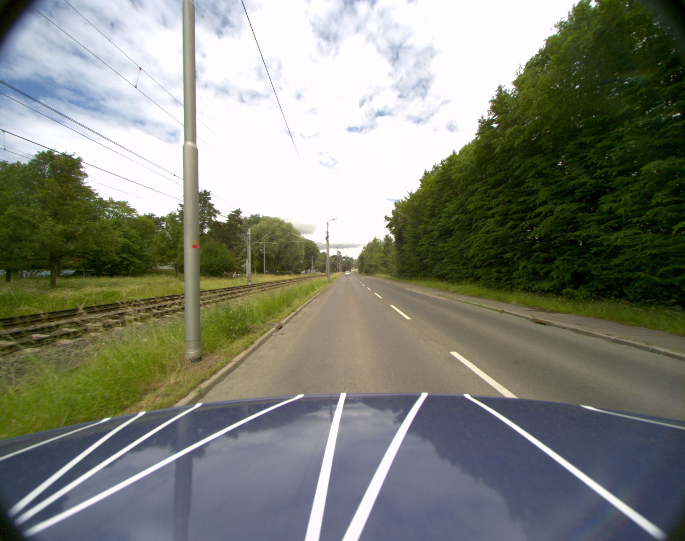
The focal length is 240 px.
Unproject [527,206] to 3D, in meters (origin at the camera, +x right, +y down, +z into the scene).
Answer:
(9.17, -3.34, 12.00)

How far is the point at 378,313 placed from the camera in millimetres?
9228

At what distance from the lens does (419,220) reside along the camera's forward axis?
3040 centimetres

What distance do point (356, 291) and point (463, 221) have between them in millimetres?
10076

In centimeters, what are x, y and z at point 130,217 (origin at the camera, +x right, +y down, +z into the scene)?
(-3779, -997, 4267)

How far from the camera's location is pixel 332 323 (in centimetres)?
768

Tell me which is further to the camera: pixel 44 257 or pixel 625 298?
pixel 44 257

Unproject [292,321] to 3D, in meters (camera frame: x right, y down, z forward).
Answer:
(-1.75, 1.66, 8.19)

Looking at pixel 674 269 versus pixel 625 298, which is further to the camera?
pixel 625 298

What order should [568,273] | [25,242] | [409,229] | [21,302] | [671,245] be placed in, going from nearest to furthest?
[671,245]
[568,273]
[21,302]
[25,242]
[409,229]

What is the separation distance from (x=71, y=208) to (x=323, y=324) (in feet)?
70.9

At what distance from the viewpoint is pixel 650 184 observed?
7213mm

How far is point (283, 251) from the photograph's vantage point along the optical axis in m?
66.5

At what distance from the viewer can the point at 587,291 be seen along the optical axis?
9971 millimetres

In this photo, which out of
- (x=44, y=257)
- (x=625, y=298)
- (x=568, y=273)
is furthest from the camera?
(x=44, y=257)

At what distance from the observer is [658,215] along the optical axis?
6.79 meters

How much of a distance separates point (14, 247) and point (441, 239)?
3318 cm

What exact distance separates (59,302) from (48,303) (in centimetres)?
39

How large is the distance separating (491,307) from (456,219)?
9278 millimetres

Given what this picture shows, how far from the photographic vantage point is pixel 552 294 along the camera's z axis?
37.8 feet

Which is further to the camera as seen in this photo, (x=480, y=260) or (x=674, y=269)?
(x=480, y=260)

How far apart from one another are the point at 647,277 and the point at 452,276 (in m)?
13.0

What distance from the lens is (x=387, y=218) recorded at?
36.4 metres
